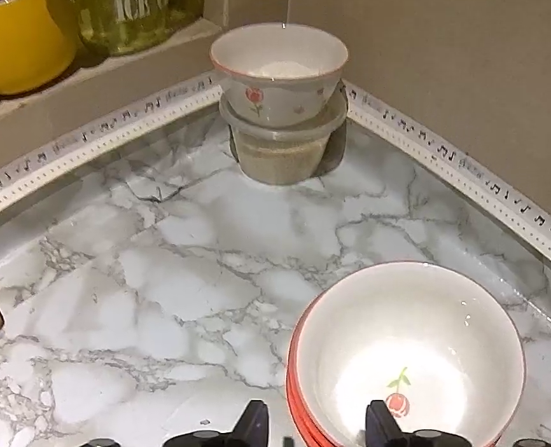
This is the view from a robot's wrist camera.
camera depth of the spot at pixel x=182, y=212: 0.421 m
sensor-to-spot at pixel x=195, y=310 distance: 0.349 m
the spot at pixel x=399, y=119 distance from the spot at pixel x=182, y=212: 0.213 m
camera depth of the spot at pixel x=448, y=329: 0.256 m
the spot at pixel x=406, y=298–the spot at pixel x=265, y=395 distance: 0.117 m
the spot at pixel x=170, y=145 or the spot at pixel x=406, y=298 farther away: the spot at pixel x=170, y=145
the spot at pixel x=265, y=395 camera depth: 0.302 m
